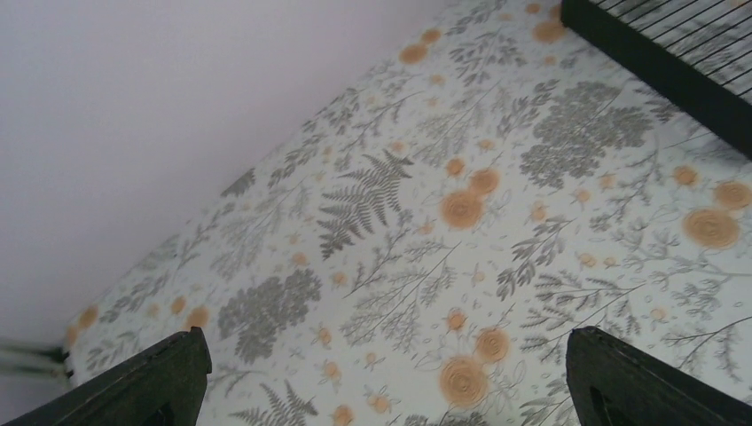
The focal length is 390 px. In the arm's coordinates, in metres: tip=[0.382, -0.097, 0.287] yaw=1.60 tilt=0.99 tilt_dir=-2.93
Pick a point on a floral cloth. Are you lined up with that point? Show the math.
Floral cloth: pixel (499, 204)
Going straight down, the gripper lands at: (474, 409)
Gap right in the image ≈ 0.052 m
Gap up in the image ≈ 0.193 m
Image right, in the arm's axes = (cos(yaw), sin(yaw)) = (cos(1.60), sin(1.60)) = (-0.029, 1.000)
Image up, in the arm's axes = (-sin(yaw), cos(yaw)) = (-1.000, -0.029)
Move = gap right * image right + gap up * image up = 0.052 * (-0.029, 1.000) + 0.193 * (-1.000, -0.029) = (-0.195, 0.046) m
Target = tip + move = (0.382, -0.097) + (-0.195, 0.046) = (0.187, -0.051) m
Length of the move = sqrt((-0.195)^2 + 0.046^2) = 0.200 m
Lined up (within 0.02 m)? 0.200 >= 0.02, so no
